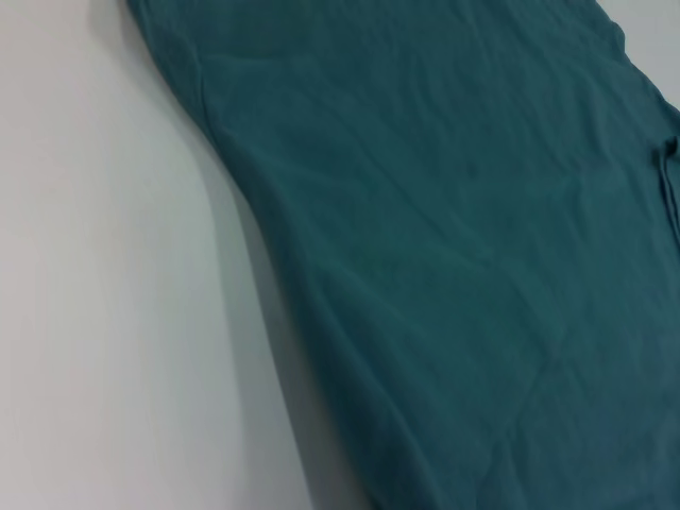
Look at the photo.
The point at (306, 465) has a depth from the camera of 21.1 centimeters.
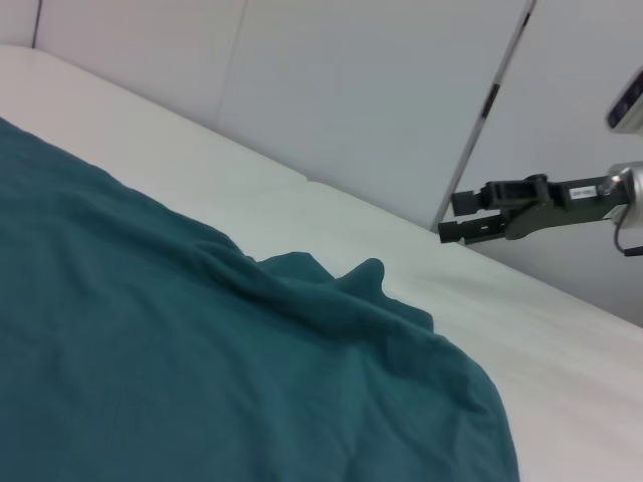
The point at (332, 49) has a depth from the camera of 85.3 centimeters.
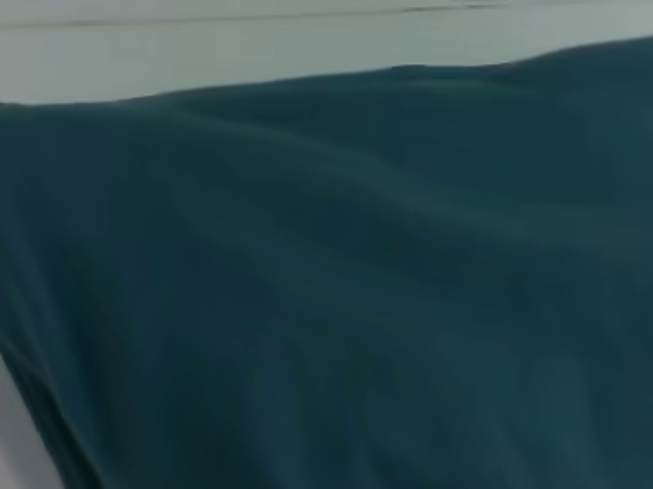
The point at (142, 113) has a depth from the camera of 32.5 centimeters.
